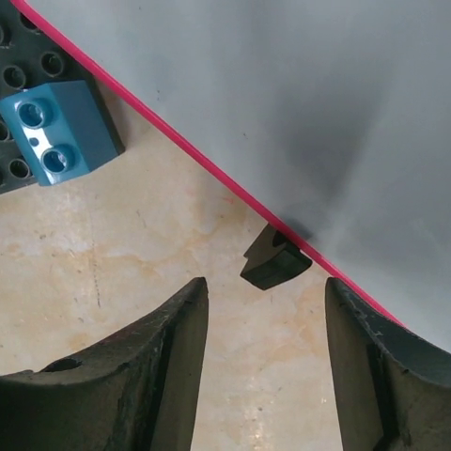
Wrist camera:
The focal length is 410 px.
How far do the fingertips need to slide left or right to match up with the blue brick at column 50, row 113? (Unit: inches)

3 to the left

